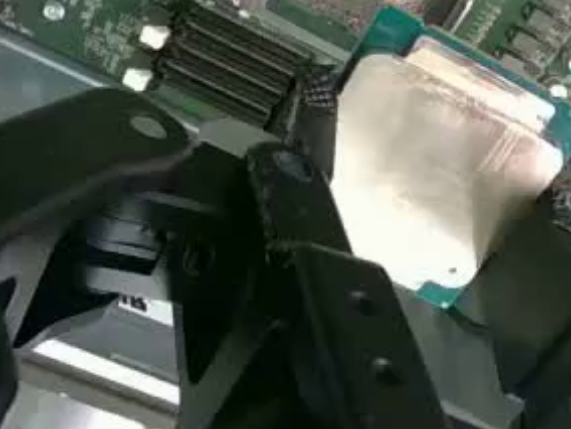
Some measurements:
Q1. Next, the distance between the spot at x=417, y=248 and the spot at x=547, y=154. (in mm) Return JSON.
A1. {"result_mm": 31}

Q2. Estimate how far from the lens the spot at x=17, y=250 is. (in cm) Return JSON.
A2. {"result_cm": 8.3}

